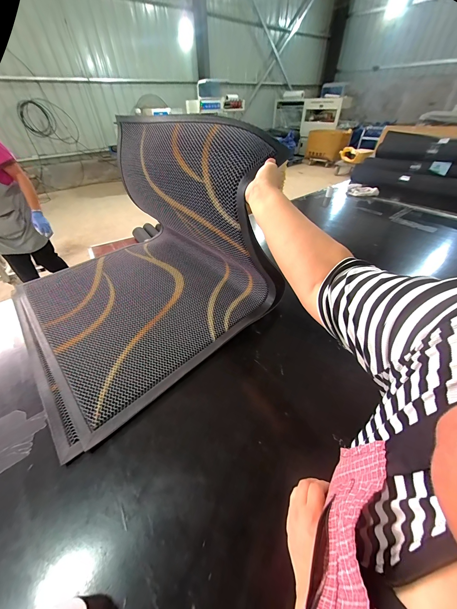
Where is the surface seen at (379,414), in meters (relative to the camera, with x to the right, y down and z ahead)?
(0.176, 0.128, 0.259)

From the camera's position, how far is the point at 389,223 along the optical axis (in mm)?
1310

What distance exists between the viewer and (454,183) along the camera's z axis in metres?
1.672

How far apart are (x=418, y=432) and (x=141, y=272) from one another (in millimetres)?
909

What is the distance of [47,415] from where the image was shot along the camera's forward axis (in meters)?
0.492

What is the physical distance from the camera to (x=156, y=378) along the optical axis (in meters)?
0.552

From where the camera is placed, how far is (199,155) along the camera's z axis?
575mm

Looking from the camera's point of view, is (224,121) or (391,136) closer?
(224,121)

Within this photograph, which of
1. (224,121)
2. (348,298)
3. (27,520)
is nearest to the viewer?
(348,298)

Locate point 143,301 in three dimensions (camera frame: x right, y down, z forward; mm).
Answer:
(-295, -10, 772)

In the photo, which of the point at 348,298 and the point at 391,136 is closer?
the point at 348,298

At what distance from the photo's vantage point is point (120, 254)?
103.3 centimetres

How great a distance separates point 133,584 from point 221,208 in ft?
2.259

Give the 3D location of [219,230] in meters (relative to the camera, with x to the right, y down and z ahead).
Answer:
(-0.023, -0.200, 0.601)

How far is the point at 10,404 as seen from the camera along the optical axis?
0.519 metres

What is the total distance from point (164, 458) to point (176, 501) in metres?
0.073

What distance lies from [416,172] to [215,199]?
194.1cm

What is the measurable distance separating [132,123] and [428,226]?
1.576 meters

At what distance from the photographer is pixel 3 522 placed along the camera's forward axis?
374mm

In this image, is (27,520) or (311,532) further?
(27,520)

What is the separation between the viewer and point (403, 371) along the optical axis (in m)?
0.233

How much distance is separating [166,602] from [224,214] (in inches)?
26.96

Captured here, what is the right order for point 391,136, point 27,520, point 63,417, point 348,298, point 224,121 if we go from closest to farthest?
point 348,298, point 27,520, point 63,417, point 224,121, point 391,136
